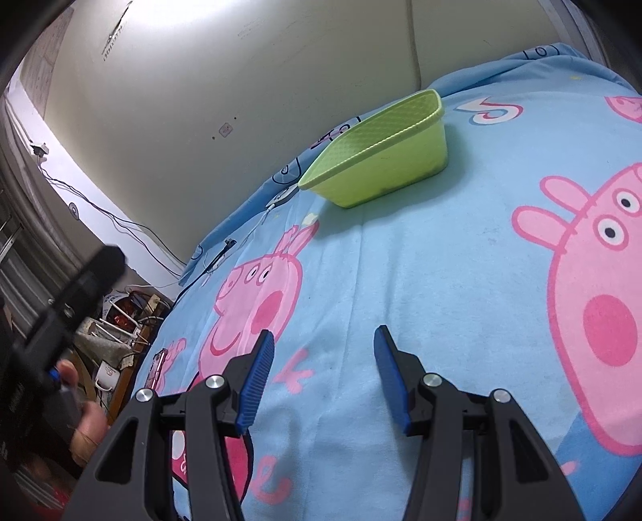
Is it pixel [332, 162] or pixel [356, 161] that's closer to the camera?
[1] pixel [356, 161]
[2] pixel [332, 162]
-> [1]
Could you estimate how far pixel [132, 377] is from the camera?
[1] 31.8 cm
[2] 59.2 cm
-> [2]
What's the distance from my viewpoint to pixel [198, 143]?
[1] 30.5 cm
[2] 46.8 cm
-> [2]
